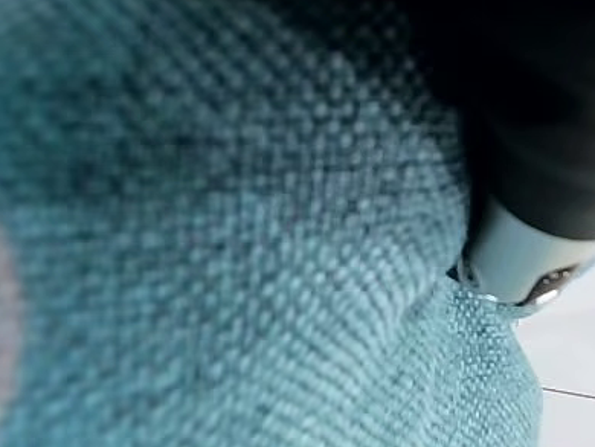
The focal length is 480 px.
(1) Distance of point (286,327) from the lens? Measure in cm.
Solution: 6 cm
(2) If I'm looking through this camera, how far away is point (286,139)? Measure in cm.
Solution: 6 cm
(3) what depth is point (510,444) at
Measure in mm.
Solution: 98 mm
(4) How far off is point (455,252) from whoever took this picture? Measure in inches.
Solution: 3 in
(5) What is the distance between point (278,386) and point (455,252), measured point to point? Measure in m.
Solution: 0.04 m
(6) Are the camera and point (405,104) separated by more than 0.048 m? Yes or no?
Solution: yes
